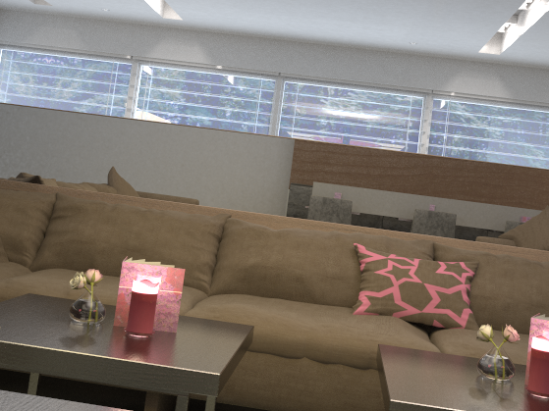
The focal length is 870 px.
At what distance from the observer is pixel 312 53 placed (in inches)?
393

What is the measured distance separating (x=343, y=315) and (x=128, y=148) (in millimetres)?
1192

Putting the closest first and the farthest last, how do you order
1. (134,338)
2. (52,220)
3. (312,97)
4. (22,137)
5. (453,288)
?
(134,338), (453,288), (52,220), (22,137), (312,97)

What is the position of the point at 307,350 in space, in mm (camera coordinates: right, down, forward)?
(101, 437, 2709)

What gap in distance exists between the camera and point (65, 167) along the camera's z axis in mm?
3635

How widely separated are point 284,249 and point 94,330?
3.97ft

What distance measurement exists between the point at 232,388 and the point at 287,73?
7.61m

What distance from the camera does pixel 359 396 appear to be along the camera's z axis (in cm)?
269

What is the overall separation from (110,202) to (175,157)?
0.33m

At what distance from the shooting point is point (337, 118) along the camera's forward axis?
399 inches

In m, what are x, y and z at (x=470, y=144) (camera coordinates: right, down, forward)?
(2.27, -0.70, 10.02)

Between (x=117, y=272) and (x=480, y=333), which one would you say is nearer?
(x=480, y=333)

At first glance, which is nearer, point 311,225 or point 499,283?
point 499,283

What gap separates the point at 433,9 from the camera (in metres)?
7.44

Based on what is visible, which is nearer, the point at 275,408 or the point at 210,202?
the point at 275,408

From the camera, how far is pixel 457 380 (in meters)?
2.09

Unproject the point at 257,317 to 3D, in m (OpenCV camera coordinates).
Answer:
(-0.05, 0.35, 2.77)

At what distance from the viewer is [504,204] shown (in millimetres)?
3489

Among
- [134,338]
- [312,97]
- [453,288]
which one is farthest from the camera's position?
[312,97]

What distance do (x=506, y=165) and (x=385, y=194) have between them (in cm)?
50

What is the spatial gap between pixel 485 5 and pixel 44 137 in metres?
4.58

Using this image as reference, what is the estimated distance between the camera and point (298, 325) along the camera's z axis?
2758 millimetres

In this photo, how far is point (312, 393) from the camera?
8.88 feet
